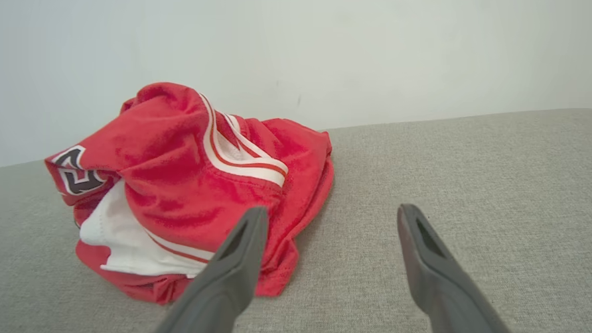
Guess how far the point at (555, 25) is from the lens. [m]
~0.491 m
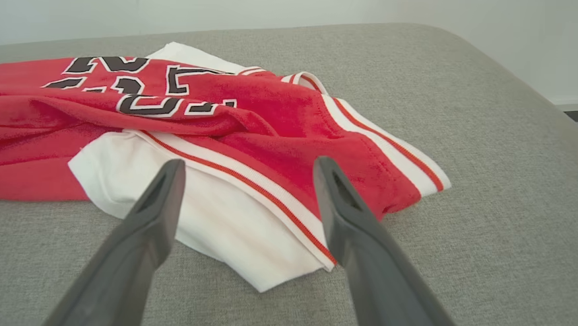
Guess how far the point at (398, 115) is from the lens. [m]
~0.288 m
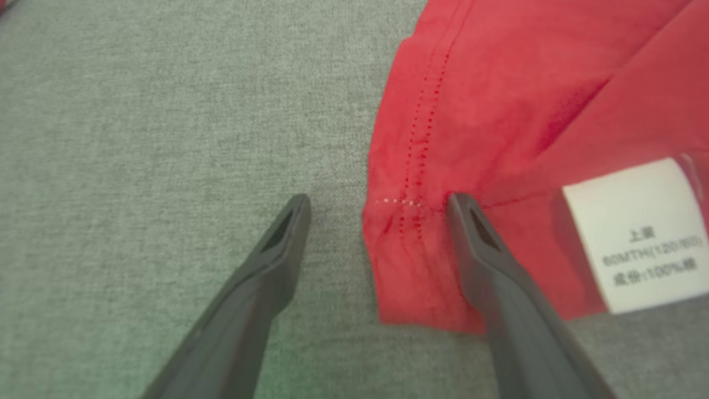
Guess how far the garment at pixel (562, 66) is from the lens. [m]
~0.113 m
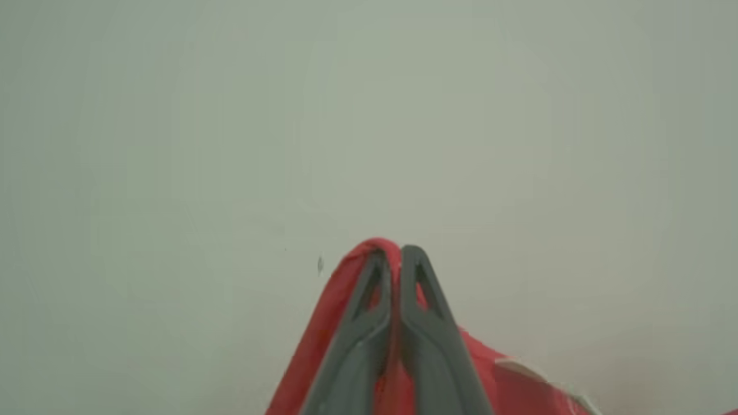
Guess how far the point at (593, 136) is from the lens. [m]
~0.359 m
